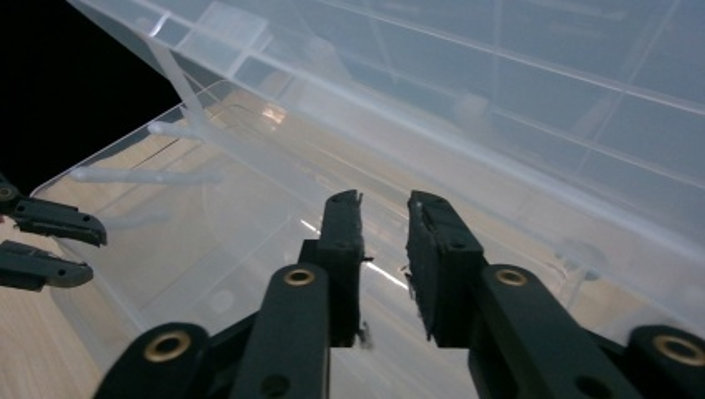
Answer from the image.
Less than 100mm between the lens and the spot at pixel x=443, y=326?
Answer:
Yes
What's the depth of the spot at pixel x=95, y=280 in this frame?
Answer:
About 378mm
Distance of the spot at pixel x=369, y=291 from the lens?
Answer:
About 354mm
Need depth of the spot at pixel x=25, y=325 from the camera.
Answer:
About 349mm
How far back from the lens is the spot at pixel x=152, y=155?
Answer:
About 504mm
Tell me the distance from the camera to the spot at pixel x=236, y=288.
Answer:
About 362mm
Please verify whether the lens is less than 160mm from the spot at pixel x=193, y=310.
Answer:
No
